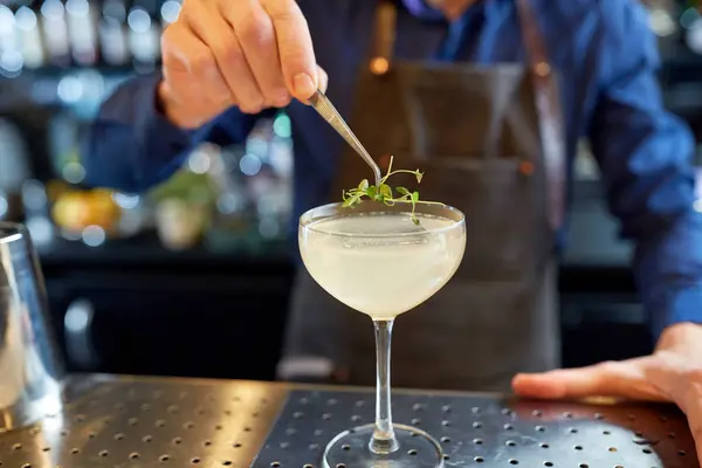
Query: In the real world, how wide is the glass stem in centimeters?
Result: It measures about 0.8 cm.
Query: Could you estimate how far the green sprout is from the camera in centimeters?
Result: It's 69.2 cm away.
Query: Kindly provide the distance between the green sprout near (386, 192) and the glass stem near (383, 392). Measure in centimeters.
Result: My estimate is 11.5 cm.
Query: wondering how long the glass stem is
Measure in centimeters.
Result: About 7.6 cm, I think.
